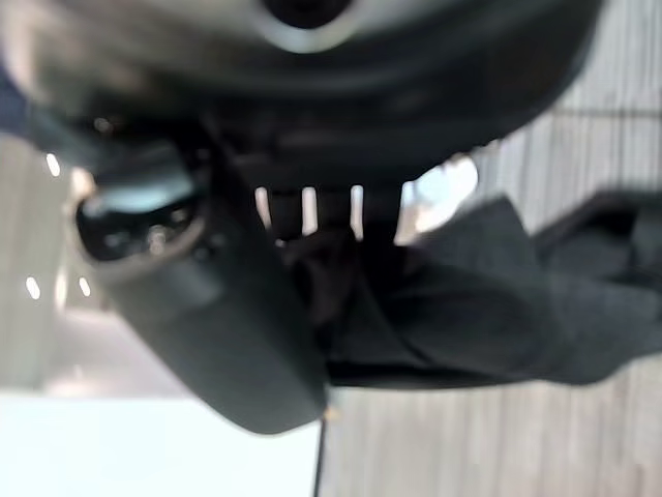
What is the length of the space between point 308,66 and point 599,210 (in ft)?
0.520

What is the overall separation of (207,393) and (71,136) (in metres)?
0.069

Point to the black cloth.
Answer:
(487,312)

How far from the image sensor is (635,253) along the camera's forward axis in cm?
13.5

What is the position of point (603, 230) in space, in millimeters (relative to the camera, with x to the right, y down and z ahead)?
(125, -13, 143)

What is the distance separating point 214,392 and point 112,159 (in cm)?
6.3

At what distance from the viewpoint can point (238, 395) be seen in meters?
0.089

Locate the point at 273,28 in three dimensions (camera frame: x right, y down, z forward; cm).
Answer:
(-1.0, -4.2, 5.7)

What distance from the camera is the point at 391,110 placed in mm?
76

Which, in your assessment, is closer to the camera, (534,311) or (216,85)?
(216,85)

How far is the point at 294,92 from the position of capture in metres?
0.069

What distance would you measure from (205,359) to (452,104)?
9.0 centimetres

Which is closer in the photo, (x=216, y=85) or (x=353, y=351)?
(x=216, y=85)

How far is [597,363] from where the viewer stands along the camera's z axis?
109 millimetres

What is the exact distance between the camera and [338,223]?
12.6cm

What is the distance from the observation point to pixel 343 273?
11.4 centimetres

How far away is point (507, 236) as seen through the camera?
4.76 inches
